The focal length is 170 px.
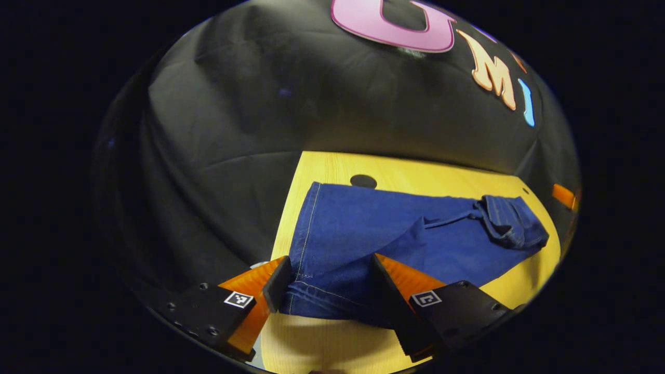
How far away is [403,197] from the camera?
1.035 ft

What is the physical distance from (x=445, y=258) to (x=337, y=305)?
0.176 m

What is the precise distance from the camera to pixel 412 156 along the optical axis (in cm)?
44.7

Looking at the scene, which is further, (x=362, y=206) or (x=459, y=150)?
(x=459, y=150)

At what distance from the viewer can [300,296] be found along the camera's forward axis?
0.150m

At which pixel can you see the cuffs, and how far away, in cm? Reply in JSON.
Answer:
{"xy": [322, 302], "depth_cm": 14.6}

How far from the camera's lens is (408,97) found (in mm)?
299

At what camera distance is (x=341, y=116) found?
0.347 m

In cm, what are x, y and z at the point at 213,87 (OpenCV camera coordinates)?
(-26.2, -25.7, 22.4)

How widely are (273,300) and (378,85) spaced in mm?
421

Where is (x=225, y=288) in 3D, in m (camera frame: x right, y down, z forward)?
(-0.070, 0.073, 0.074)

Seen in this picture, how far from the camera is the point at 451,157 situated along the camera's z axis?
0.435 metres

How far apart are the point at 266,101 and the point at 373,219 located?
34.8cm

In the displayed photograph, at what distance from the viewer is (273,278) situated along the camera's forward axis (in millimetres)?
104

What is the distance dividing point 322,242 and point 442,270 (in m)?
0.186

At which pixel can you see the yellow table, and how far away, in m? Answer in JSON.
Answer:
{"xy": [416, 169], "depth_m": 0.435}

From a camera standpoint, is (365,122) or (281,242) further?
(365,122)

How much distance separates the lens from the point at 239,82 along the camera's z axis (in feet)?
0.784

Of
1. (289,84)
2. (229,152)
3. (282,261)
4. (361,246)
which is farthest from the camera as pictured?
(229,152)
